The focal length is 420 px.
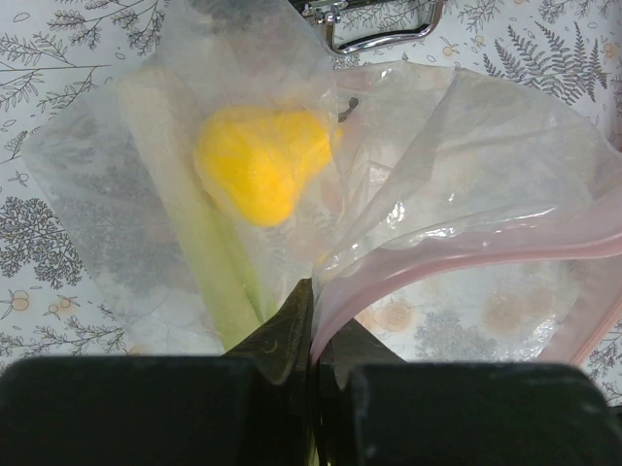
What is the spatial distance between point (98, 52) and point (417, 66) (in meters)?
0.25

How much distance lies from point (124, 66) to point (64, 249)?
14.5 centimetres

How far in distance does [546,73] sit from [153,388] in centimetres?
45.3

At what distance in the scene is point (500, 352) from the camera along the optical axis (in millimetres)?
385

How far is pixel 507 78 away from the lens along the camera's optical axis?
37.7 cm

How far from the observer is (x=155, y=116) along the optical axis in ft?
1.01

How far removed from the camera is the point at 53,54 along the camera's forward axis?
1.013ft

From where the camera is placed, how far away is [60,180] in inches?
12.30

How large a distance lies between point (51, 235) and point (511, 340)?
40.2 centimetres

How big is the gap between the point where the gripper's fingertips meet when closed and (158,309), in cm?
21.9

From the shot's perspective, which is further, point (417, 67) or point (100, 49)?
point (417, 67)

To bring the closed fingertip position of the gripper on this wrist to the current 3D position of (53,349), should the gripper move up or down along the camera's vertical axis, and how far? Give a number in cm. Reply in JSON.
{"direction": "down", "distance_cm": 6.7}

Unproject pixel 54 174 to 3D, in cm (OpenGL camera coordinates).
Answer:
(-18.9, 4.3, -31.1)

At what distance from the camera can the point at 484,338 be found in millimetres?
382

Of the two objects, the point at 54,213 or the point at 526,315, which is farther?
the point at 526,315

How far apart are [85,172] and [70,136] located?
0.092 ft

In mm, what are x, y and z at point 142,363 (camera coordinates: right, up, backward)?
(-14, -11, -34)

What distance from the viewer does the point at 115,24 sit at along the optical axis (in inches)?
12.43

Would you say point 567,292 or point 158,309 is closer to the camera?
point 158,309

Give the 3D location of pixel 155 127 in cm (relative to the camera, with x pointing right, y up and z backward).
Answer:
(-11.4, 7.7, -30.8)

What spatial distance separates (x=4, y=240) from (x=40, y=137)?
79mm

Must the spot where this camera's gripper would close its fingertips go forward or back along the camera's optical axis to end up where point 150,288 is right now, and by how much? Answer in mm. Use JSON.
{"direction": "forward", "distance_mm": 177}

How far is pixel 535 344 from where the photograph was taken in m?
0.39

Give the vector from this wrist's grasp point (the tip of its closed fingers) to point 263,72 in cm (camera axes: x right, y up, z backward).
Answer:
(-3.8, 14.5, -17.7)

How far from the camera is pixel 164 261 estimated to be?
12.91 inches
